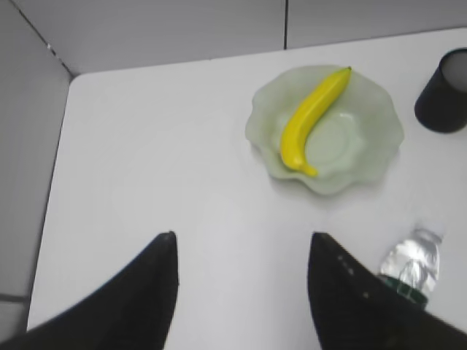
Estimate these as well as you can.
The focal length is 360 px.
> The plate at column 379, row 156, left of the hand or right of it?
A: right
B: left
A
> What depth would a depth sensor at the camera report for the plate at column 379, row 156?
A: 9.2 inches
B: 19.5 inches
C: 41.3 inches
B
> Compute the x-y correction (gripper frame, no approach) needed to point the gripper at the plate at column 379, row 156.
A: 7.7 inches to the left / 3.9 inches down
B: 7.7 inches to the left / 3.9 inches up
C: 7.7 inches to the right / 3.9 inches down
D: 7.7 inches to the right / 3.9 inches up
C
